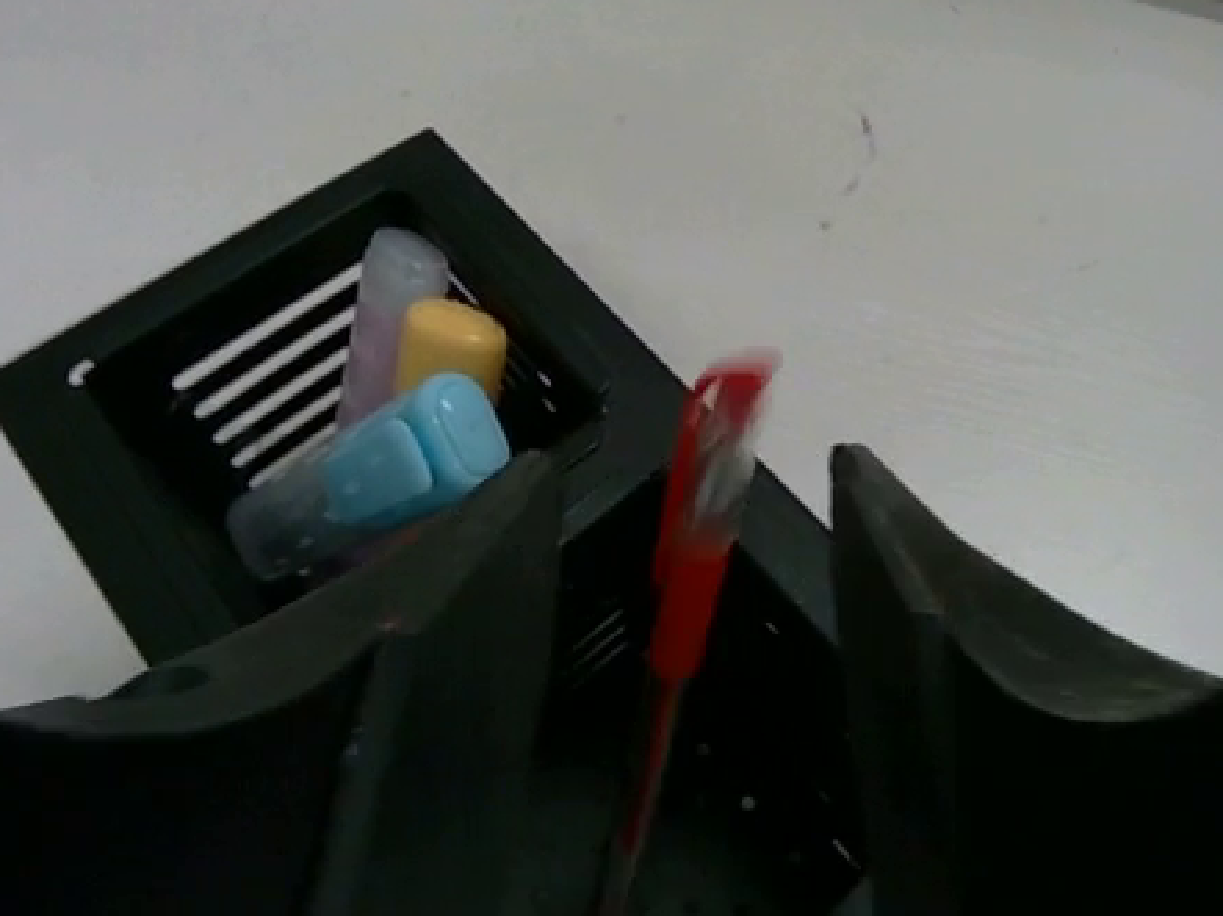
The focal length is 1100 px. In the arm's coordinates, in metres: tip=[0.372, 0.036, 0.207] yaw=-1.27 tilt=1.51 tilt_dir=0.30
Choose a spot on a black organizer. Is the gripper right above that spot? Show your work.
Black organizer: pixel (203, 380)
Spot straight below the gripper: (684, 788)
Error right in the image ≈ -0.108 m
Error up in the image ≈ 0.060 m
Image right, in the arm's axes = (cos(yaw), sin(yaw)) = (cos(-1.27), sin(-1.27)) = (0.296, -0.955)
Image up, in the arm's axes = (-sin(yaw), cos(yaw)) = (0.955, 0.296)
Move = error right × image right + error up × image up = -0.108 × (0.296, -0.955) + 0.060 × (0.955, 0.296) = (0.025, 0.121) m
New position = tip + move = (0.372, 0.036) + (0.025, 0.121) = (0.397, 0.157) m
Distance to move = √(0.025² + 0.121²) = 0.124 m
Lined up (within 0.02 m)? 0.124 ≥ 0.02, so no
